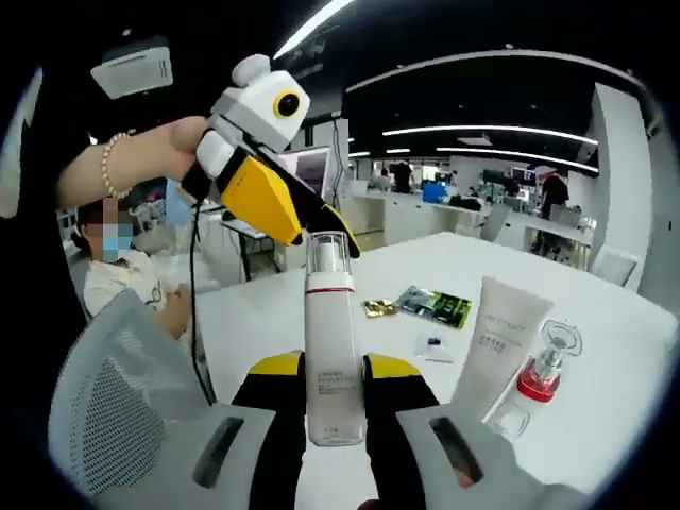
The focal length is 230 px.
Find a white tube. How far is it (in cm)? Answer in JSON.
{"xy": [511, 313], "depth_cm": 11.9}
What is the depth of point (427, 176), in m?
5.19
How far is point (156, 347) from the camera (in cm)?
19.7
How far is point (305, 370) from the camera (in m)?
0.10
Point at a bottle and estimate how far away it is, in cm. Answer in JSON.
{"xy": [334, 361], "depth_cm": 9.9}
